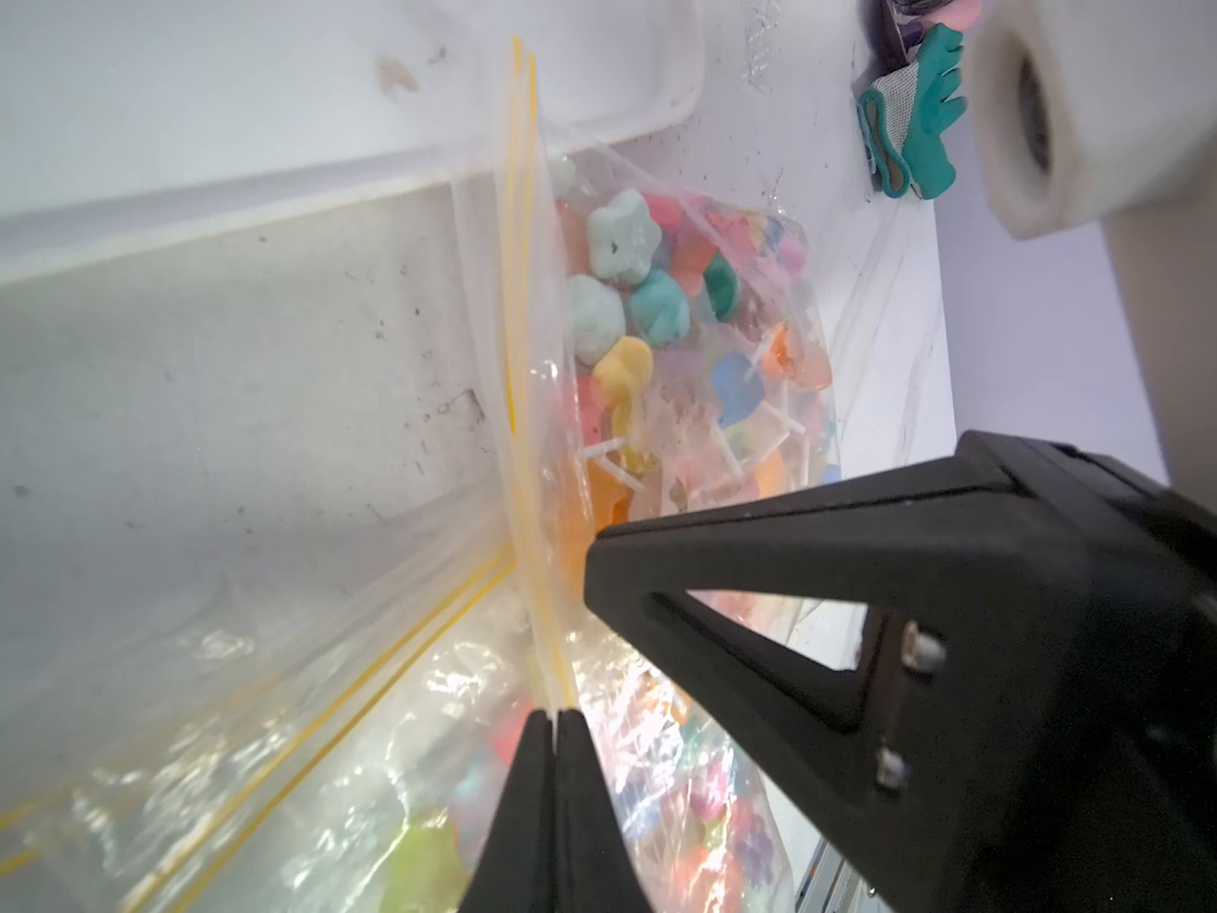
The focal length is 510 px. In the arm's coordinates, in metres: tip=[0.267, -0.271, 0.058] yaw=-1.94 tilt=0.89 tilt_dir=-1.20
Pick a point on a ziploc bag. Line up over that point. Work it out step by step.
Ziploc bag: at (651, 353)
Spot straight below the gripper: (452, 684)
Gap right in the image ~ 0.051 m
Gap up in the image ~ 0.081 m
Image right, in the arm's axes = (cos(yaw), sin(yaw)) = (cos(-1.94), sin(-1.94)) = (-0.361, -0.933)
Image up, in the arm's axes = (-sin(yaw), cos(yaw)) = (0.933, -0.361)
Move = gap right * image right + gap up * image up = 0.051 * (-0.361, -0.933) + 0.081 * (0.933, -0.361) = (0.057, -0.077) m
New position = tip + move = (0.267, -0.271) + (0.057, -0.077) = (0.324, -0.348) m
Distance to move = sqrt(0.057**2 + (-0.077)**2) = 0.096 m
Lined up before moving (within 0.02 m)? 0.096 >= 0.02, so no
